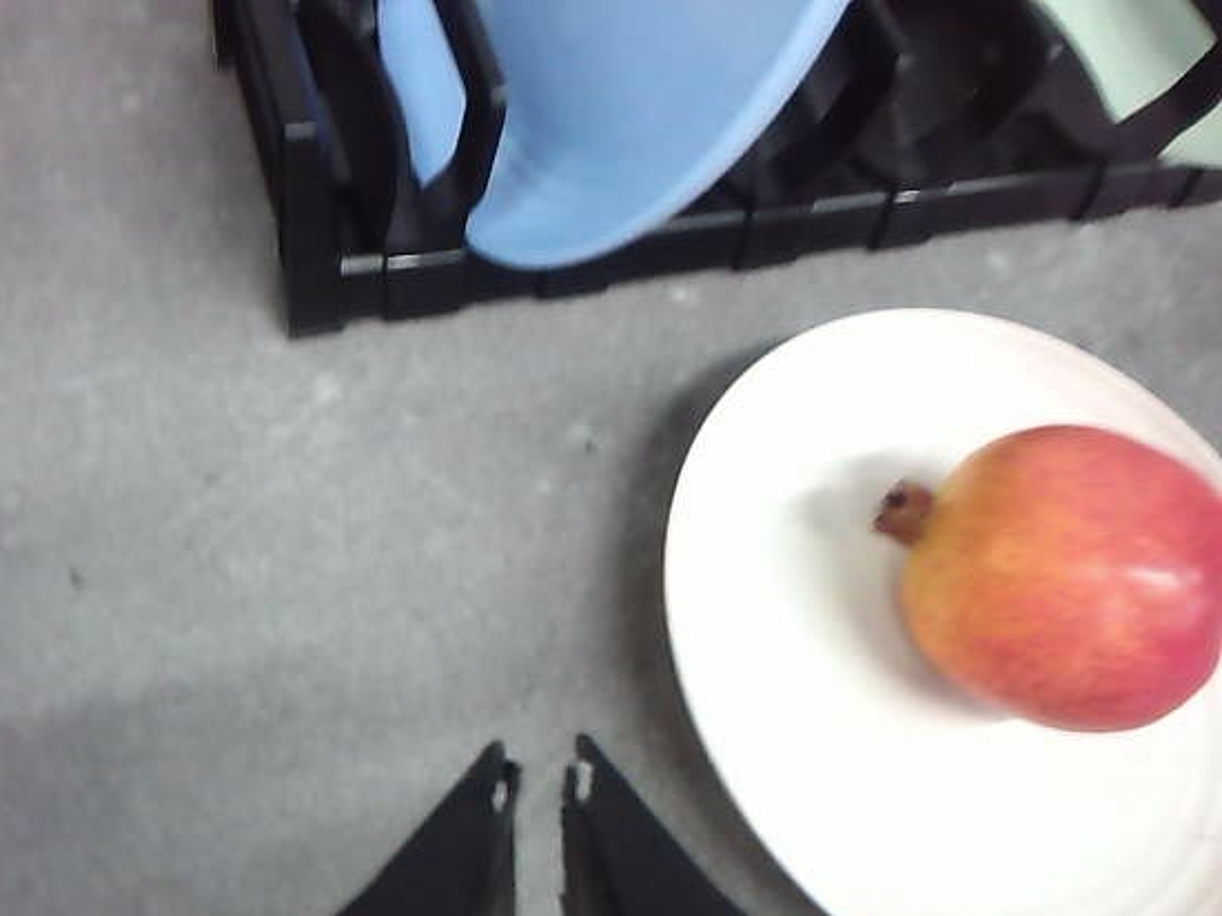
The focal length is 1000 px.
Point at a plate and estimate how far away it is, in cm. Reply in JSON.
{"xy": [801, 668], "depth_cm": 28.7}
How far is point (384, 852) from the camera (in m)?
0.248
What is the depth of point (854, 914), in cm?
24.7
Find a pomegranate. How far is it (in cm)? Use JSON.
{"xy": [1067, 577], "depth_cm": 23.1}
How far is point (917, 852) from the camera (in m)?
0.271
